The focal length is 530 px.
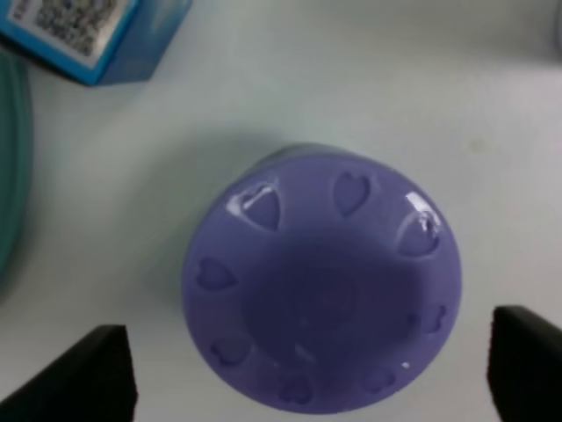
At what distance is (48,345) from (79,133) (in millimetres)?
70

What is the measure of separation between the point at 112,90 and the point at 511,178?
0.409 ft

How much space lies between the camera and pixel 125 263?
0.172 meters

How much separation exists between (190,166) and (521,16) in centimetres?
10.8

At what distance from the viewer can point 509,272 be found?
6.91 inches

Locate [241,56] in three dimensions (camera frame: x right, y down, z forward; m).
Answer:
(-0.011, -0.045, 0.159)

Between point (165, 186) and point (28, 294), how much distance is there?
5.6cm

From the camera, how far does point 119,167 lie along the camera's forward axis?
0.165 metres

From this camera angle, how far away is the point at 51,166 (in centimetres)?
16.3

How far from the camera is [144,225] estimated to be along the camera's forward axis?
0.169 metres

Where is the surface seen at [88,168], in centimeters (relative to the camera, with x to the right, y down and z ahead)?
(-5.9, -1.2, 16.4)

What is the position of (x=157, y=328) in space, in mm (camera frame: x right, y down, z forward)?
(-40, 40, 177)

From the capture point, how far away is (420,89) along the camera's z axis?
16.2 centimetres

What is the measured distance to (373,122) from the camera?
16.4cm

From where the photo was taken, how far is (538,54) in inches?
6.29

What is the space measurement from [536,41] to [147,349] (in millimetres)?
155

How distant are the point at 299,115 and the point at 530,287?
94 mm

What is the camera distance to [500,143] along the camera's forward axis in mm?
166
